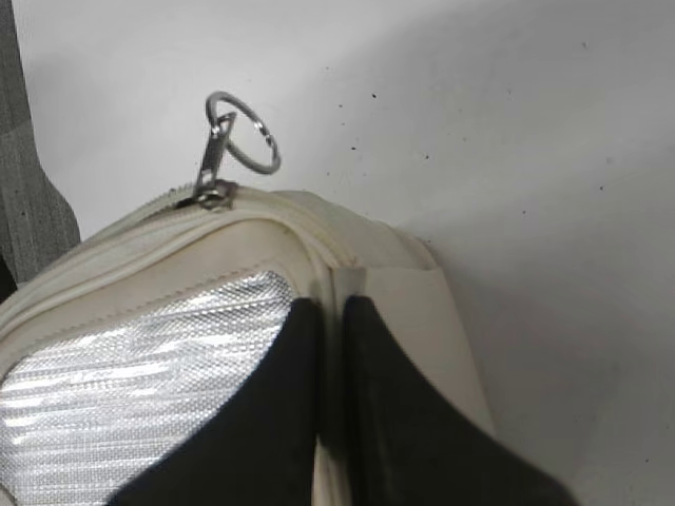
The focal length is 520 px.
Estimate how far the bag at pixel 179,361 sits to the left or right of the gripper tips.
left by 39 millimeters

